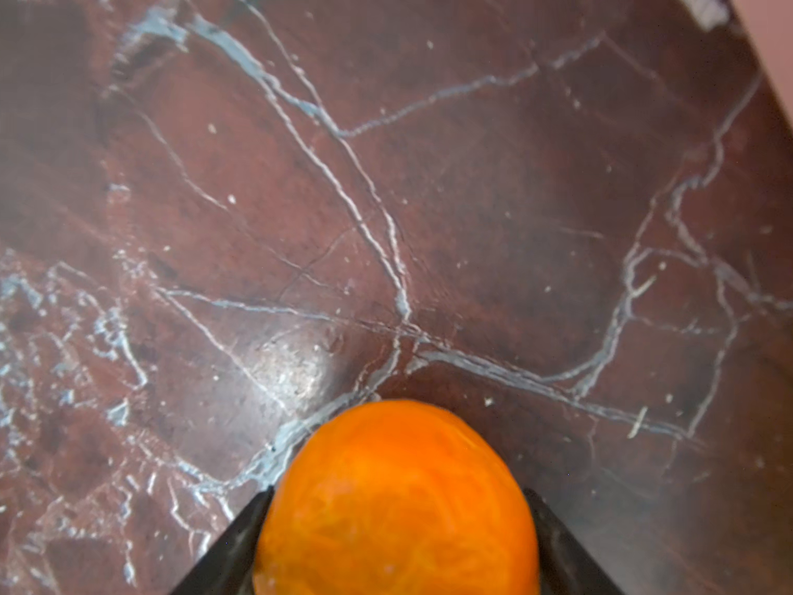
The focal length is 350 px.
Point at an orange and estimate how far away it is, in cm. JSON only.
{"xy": [398, 530], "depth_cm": 6.5}
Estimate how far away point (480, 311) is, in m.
0.10
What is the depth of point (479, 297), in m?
0.10
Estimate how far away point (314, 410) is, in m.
0.10
